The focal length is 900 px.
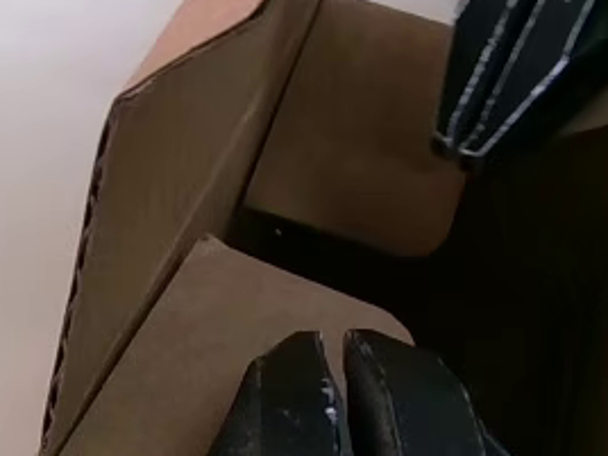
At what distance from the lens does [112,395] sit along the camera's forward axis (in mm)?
92

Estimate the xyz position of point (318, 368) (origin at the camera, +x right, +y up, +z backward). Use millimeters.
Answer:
(1, -13, -85)

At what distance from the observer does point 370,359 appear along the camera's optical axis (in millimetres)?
85

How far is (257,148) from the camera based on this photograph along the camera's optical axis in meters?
0.143

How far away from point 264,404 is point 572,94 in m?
0.067

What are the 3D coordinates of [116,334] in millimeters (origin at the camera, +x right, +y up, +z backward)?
(-20, -11, -93)

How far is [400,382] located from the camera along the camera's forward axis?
0.079m

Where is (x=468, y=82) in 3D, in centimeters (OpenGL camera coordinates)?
(2.1, 1.9, -12.0)

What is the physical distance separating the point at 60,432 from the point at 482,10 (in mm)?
79

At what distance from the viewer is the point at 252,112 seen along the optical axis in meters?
0.129

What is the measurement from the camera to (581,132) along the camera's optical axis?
0.470 feet

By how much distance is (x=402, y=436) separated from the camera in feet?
0.231

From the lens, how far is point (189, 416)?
9.5 centimetres

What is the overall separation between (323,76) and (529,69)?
1.48 inches

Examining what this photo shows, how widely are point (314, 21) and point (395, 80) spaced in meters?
0.016

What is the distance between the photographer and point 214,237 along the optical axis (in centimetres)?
13.1

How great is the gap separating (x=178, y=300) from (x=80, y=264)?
0.090 ft

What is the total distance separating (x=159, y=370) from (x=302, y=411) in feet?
0.089
